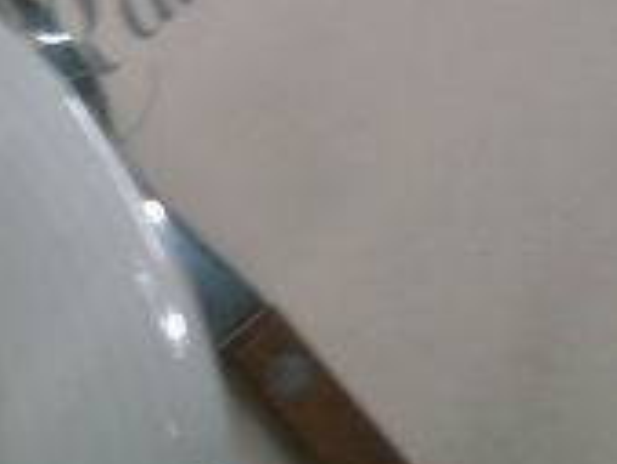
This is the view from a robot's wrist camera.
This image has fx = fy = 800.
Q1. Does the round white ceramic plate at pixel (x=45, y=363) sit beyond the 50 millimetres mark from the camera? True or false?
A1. True.

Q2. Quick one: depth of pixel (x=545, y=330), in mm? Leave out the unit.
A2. 164

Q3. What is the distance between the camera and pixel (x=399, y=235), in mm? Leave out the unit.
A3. 160

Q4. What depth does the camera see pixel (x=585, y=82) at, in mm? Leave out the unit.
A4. 182

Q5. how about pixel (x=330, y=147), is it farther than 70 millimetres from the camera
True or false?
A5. True.

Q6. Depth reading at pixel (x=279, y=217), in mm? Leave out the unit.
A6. 154

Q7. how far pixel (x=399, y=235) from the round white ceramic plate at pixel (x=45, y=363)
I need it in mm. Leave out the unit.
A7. 77

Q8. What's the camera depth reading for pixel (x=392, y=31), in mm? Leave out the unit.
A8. 173

